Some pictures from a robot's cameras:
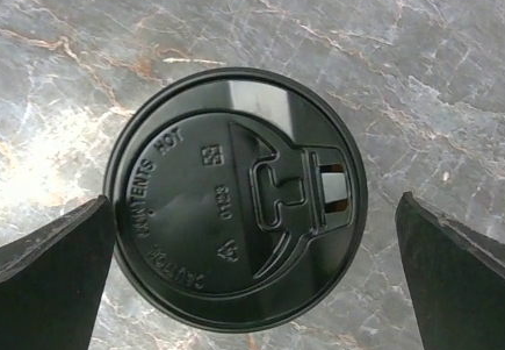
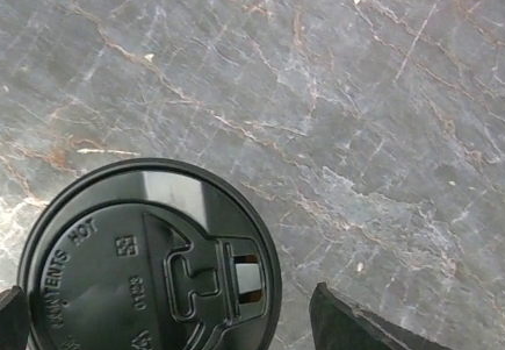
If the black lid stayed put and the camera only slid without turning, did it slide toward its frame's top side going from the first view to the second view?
yes

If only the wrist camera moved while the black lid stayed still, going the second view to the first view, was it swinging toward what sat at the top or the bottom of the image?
the bottom

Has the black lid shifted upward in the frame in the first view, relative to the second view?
yes

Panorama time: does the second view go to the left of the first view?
no

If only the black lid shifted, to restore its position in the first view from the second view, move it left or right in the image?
right

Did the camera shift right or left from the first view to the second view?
right

